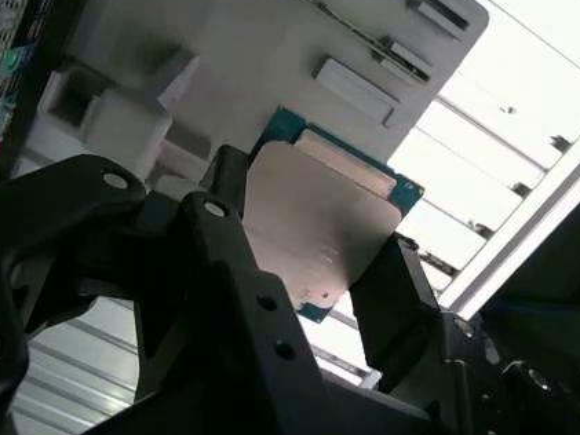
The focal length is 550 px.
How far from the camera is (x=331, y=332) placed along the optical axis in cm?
44.3

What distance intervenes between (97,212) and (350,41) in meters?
0.280

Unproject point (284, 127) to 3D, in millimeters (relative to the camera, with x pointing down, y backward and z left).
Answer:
(-22, -136, 1)

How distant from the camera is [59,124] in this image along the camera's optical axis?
1.066ft

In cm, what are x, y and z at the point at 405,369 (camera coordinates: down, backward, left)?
(3.3, -11.8, -2.5)

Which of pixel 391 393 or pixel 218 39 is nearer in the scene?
pixel 391 393

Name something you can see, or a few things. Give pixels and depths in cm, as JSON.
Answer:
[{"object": "cpu", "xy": [320, 209], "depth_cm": 14.3}]

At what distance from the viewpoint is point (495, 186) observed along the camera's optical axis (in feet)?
1.287

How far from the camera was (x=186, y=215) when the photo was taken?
104 millimetres

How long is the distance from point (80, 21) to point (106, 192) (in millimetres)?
279

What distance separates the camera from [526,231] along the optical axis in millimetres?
407

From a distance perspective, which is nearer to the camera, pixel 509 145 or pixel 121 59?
pixel 121 59

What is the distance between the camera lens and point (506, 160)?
38.5 cm

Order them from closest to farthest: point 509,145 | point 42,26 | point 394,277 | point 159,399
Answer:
point 159,399 < point 394,277 < point 42,26 < point 509,145

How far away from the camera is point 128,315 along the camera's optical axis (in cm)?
43.4

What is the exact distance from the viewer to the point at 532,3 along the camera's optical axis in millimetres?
342

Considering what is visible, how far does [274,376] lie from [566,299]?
4.766 ft

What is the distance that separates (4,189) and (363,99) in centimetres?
28.5
